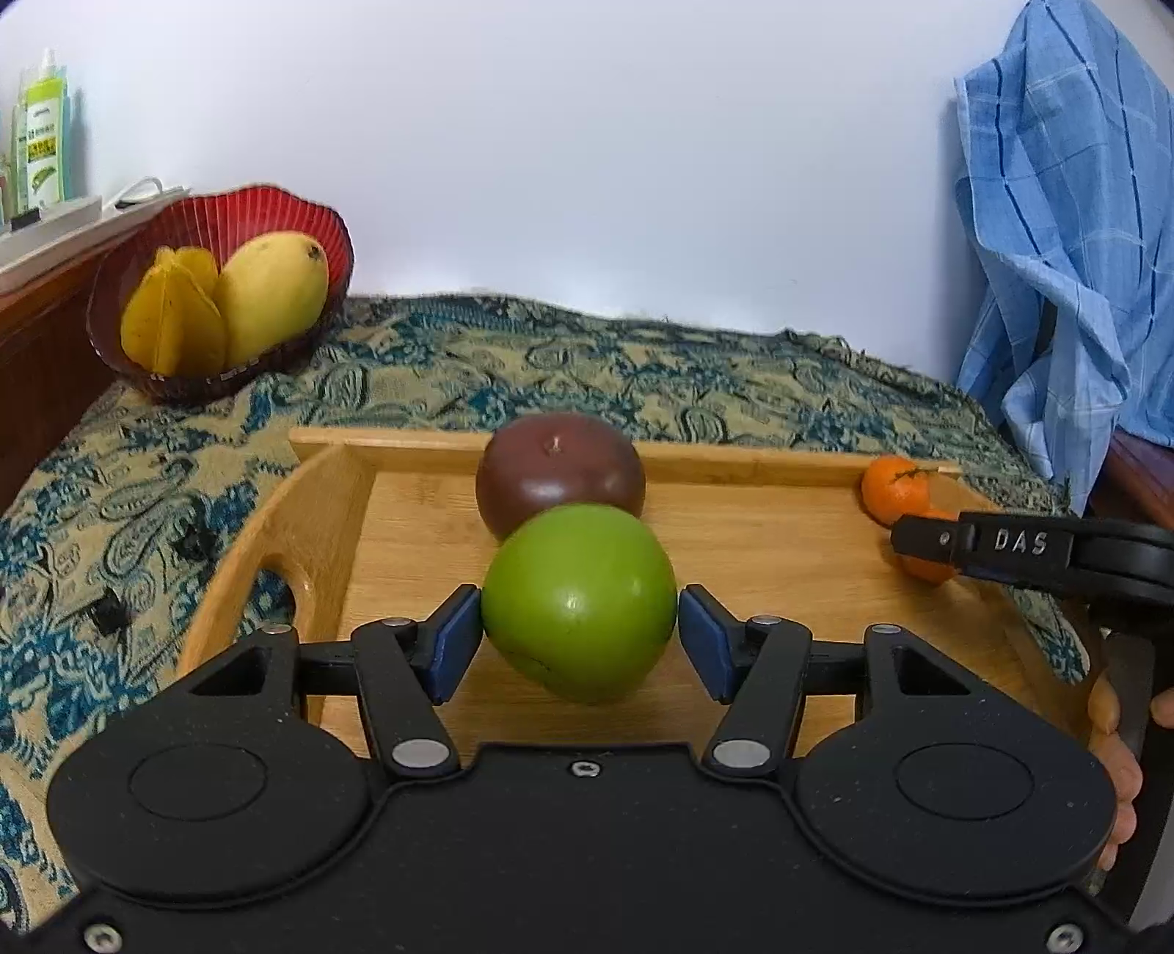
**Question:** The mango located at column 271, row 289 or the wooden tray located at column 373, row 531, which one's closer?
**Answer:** wooden tray

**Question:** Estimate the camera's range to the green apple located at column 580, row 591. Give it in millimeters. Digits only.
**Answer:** 129

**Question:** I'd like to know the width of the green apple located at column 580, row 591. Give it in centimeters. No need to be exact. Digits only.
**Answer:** 5

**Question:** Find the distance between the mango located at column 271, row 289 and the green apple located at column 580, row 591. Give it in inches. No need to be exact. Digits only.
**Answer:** 11

